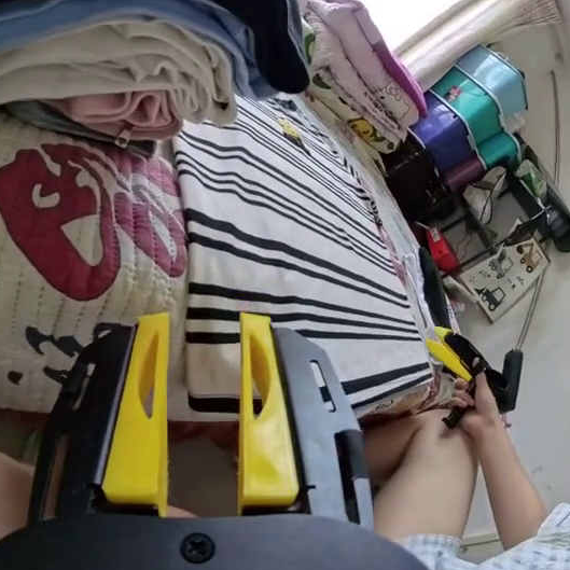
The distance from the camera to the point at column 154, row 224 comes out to 8.2 in.
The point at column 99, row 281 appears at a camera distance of 6.3 in.
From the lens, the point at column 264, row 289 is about 10.8 in away.
